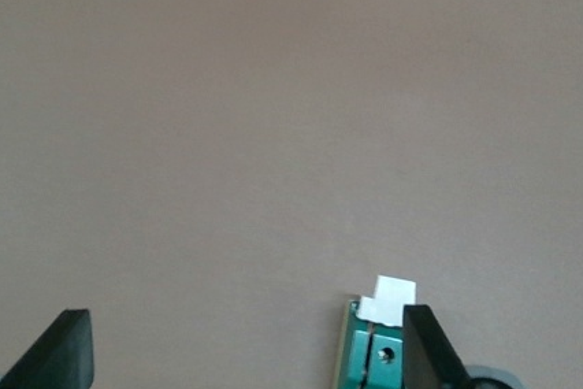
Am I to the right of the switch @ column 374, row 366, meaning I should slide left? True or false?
False
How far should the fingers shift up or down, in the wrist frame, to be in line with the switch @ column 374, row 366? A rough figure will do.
Down by 9 centimetres
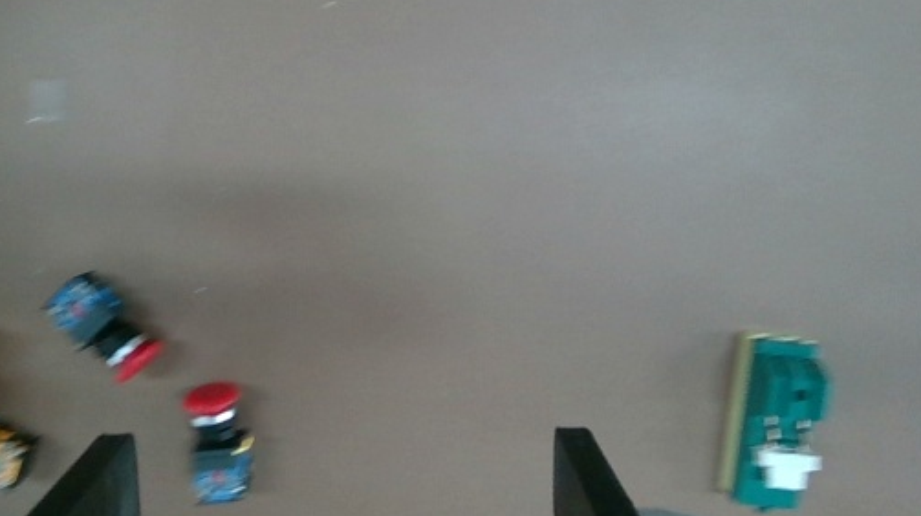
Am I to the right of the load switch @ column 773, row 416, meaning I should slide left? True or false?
False
